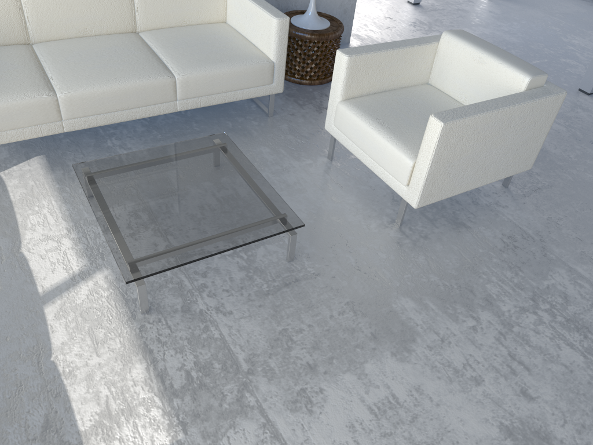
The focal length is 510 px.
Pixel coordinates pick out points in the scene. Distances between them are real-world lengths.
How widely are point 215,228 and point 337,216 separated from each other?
2.20ft

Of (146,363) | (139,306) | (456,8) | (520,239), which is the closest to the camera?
(146,363)

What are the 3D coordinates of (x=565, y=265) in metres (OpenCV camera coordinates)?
(1.23, 0.20, 2.34)

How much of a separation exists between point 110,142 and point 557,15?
475cm

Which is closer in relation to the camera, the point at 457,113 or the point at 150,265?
the point at 150,265

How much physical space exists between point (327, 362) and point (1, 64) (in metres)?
2.08

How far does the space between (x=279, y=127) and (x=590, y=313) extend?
1848 millimetres

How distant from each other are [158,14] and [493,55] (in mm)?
1854

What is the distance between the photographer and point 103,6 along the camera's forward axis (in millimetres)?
2783

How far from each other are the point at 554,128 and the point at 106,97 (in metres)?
2.74

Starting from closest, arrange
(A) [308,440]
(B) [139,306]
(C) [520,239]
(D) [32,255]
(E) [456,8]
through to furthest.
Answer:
1. (A) [308,440]
2. (B) [139,306]
3. (D) [32,255]
4. (C) [520,239]
5. (E) [456,8]

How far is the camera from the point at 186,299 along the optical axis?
1979 millimetres

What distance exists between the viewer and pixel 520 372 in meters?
1.87

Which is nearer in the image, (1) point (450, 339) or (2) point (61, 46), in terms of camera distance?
(1) point (450, 339)

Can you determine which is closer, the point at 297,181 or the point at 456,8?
the point at 297,181

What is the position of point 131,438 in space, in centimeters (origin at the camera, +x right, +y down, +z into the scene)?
(-50, 65, 155)

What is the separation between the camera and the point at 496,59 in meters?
2.41

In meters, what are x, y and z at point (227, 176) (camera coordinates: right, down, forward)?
(-0.31, -0.20, 2.29)

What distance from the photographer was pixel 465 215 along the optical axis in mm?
2554

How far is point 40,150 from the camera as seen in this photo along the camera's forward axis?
2.61 m

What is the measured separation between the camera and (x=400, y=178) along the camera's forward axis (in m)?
2.29

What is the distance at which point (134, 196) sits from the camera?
2.12 meters

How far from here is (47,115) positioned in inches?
93.5
